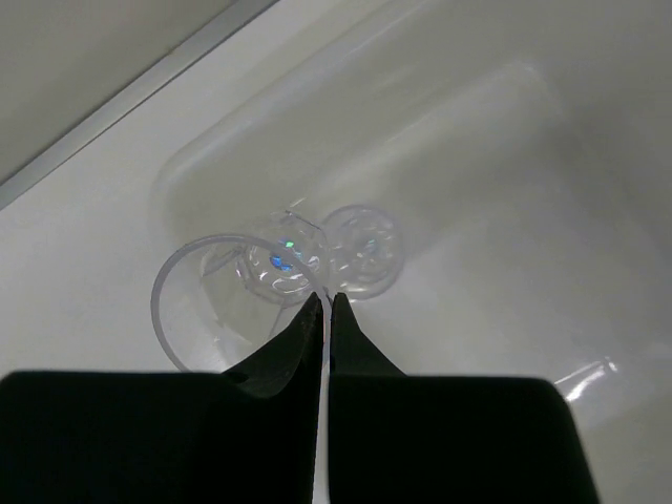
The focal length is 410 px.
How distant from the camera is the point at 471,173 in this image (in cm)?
32.7

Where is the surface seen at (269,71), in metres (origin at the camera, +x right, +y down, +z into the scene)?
(-0.066, -0.153, 0.355)

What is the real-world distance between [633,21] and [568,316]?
22.3cm

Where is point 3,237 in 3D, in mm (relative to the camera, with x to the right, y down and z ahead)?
(-349, -11, 416)

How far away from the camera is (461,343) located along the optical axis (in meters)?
0.336

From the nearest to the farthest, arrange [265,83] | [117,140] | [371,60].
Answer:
[371,60], [265,83], [117,140]

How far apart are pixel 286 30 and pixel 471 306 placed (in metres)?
0.278

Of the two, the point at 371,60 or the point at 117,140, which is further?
the point at 117,140

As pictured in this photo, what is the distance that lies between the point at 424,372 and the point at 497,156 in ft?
0.603

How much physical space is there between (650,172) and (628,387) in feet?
0.536

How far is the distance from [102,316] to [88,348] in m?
0.037

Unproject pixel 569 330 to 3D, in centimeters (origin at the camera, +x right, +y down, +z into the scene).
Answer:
(17.5, 6.3, 31.9)

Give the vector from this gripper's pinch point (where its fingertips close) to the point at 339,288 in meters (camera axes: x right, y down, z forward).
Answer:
(0.001, 0.014, 0.196)

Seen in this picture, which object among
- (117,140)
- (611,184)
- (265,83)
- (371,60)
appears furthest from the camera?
(117,140)

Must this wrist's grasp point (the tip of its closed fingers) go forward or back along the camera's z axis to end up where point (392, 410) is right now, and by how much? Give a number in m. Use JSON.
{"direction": "back", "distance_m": 0.117}

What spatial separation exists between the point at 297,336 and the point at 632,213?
12.16 inches

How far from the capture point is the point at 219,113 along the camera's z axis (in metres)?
0.365

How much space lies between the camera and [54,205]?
40.3cm

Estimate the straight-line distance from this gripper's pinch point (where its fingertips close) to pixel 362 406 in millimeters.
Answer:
117

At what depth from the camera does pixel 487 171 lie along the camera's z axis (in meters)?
0.324

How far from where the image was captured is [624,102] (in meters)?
0.300

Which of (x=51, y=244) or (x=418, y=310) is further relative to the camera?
(x=51, y=244)

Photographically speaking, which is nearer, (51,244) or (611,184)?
(611,184)

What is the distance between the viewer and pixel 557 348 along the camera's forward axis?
322 millimetres

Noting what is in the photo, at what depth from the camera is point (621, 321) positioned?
0.312 metres

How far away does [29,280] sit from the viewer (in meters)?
0.413

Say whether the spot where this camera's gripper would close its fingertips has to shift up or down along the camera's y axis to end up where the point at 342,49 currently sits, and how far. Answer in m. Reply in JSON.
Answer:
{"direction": "up", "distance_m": 0.125}
